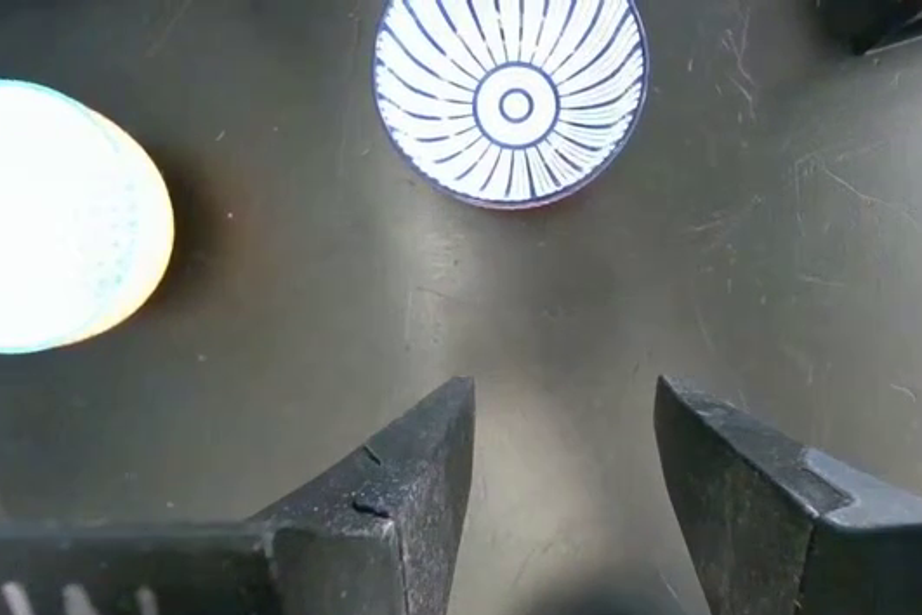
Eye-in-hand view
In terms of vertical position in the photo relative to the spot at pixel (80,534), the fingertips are further up.
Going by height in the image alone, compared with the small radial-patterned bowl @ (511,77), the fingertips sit lower.
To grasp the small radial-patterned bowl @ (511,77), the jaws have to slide left.
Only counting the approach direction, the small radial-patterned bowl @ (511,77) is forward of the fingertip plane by 22 centimeters.
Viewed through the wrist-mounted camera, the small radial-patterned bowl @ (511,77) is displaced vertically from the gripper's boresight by 7 centimeters up.
